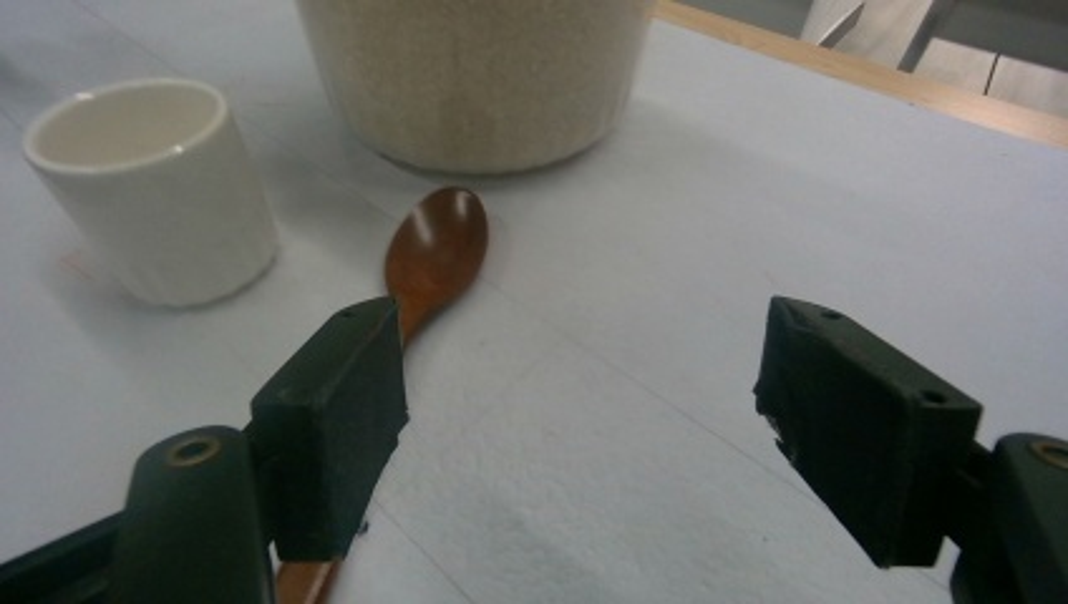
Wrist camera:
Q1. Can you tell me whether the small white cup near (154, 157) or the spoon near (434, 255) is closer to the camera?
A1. small white cup

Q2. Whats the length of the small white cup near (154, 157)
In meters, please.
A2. 0.086

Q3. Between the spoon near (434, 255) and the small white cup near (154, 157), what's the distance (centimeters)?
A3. 10.1

